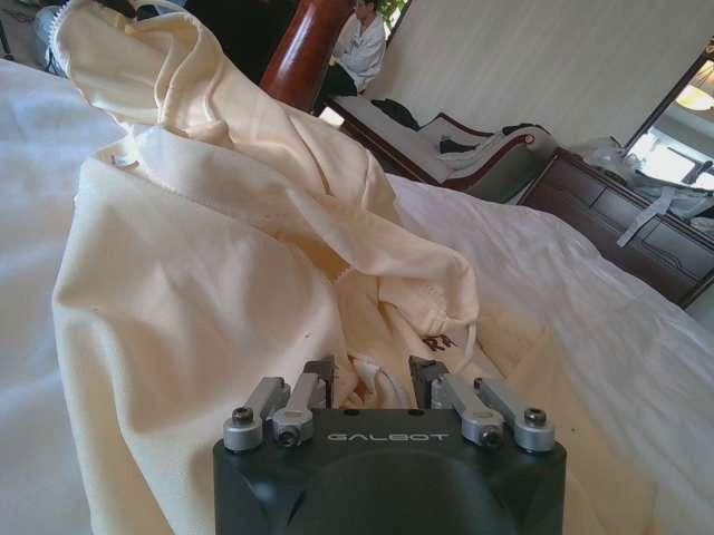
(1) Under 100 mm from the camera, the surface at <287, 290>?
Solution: No
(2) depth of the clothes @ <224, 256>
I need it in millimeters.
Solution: 239
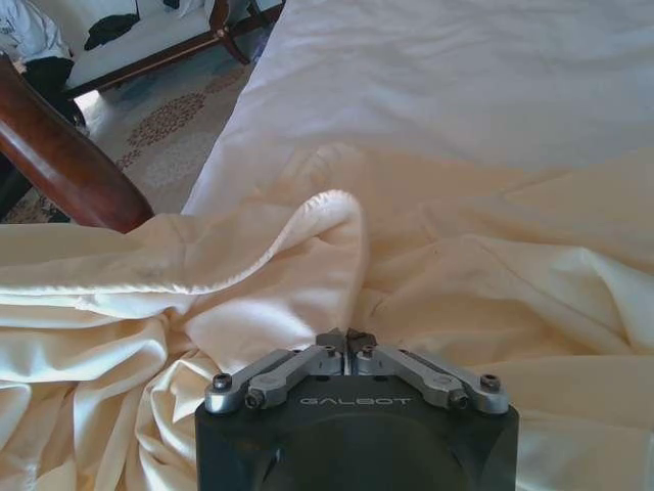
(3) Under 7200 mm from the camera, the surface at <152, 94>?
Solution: Yes
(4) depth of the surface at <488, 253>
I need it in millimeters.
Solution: 243
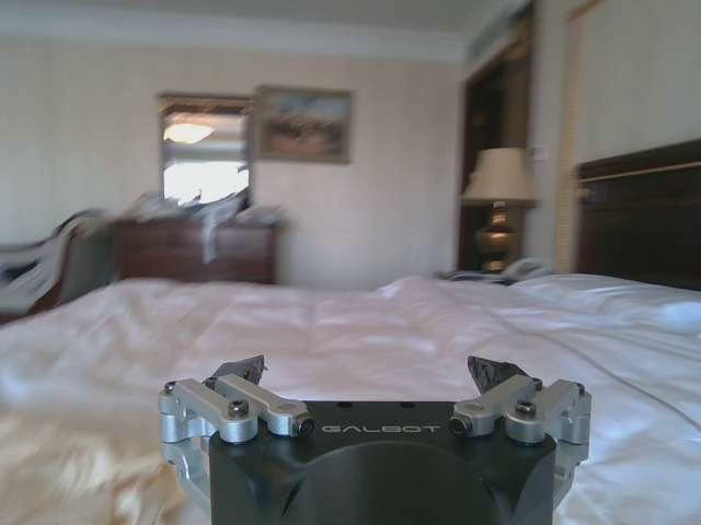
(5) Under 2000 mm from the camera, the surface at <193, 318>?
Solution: Yes
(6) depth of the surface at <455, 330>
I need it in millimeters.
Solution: 940
